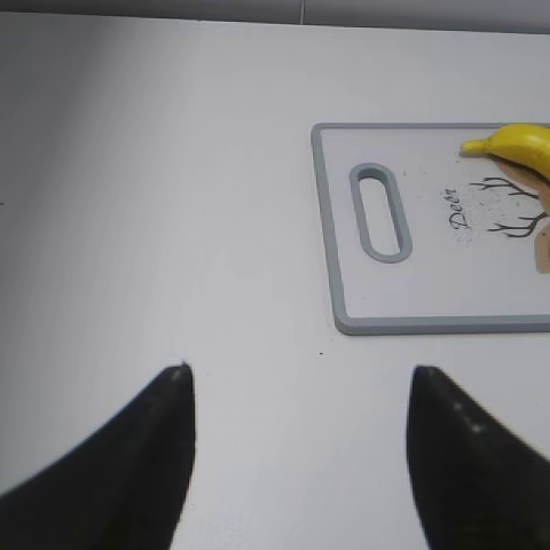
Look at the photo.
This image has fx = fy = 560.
<question>What is the forward (approach-axis) distance from the jaw tips to the board located at (438, 325)? Give it in inches.</question>
<answer>10.0 inches</answer>
<question>Q: lateral offset of the board located at (438, 325) from the end effector's fingertips. Give it in inches.</question>
<answer>3.9 inches right</answer>
